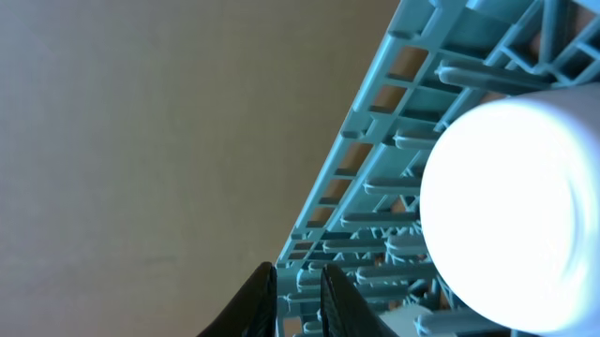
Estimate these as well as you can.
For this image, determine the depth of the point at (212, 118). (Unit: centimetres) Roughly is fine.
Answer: It's roughly 34 centimetres from the lens.
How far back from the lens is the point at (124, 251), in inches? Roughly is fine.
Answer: 20 inches or so.
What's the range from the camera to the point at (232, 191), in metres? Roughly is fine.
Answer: Approximately 0.44 metres.
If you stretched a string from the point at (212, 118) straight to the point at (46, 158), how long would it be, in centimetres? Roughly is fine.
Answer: Somewhere around 20 centimetres.
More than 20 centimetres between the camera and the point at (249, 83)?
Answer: Yes
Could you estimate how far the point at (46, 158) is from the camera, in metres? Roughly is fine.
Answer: About 0.35 metres from the camera.
